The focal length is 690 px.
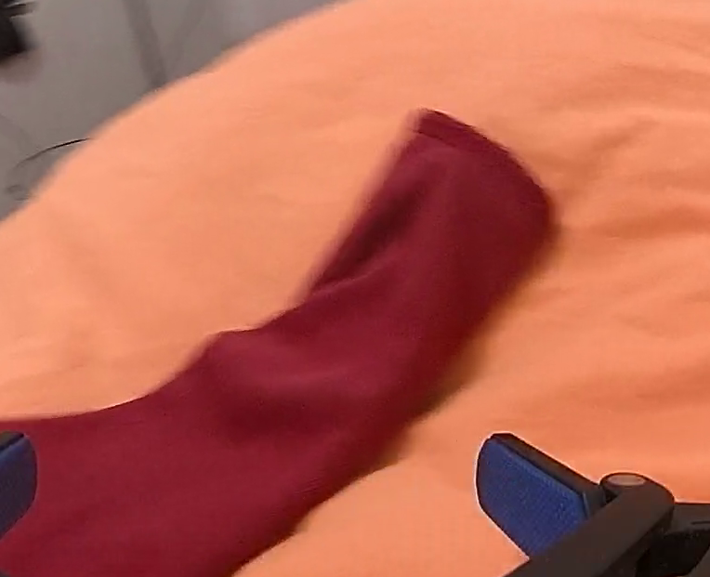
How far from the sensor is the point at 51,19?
1.51 meters

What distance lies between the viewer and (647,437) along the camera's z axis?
0.19 meters

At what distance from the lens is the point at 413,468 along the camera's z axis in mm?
227

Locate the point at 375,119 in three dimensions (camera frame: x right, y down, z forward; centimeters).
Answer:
(1.1, -8.4, 33.8)

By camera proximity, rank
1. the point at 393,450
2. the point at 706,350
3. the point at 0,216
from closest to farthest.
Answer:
1. the point at 706,350
2. the point at 393,450
3. the point at 0,216

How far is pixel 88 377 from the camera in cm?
30.8

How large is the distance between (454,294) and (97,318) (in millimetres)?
188

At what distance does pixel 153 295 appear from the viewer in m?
0.34

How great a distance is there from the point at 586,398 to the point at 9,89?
65.16 inches

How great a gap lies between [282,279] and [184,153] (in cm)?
12.0

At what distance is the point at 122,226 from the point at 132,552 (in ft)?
0.66

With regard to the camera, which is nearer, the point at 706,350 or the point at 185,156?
the point at 706,350

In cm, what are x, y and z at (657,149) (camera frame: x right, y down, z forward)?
(12.4, -5.5, 25.7)

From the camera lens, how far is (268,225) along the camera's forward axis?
1.088ft

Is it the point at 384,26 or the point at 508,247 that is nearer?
the point at 508,247

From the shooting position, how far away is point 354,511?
0.22 metres

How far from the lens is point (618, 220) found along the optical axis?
0.25 metres

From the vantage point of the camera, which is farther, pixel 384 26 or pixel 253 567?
pixel 384 26

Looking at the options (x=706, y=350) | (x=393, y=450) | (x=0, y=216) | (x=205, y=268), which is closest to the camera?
(x=706, y=350)

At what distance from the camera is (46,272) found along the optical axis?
0.37 meters

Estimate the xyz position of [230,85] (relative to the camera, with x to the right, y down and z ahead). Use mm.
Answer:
(-74, -125, 404)

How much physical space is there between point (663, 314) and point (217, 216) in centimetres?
22.2

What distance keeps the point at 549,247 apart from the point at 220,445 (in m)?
0.15
